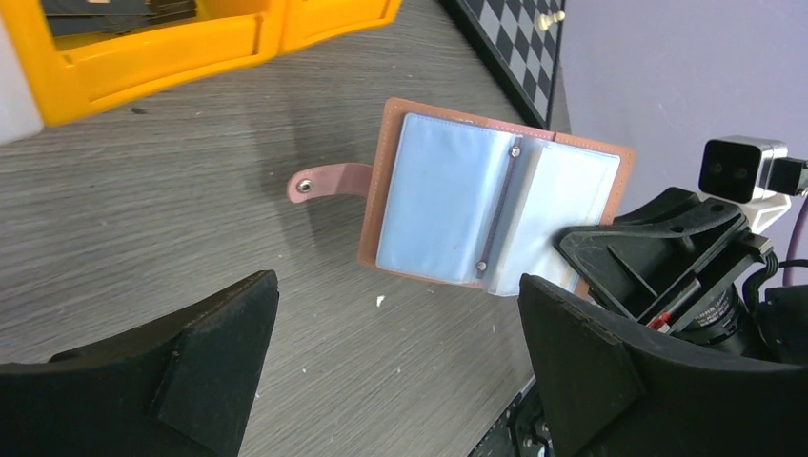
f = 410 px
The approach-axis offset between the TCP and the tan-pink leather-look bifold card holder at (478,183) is 87 millimeters.
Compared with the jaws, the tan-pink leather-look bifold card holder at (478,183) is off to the right.
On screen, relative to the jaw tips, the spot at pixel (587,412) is lower.
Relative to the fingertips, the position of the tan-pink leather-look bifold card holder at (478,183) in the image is higher.
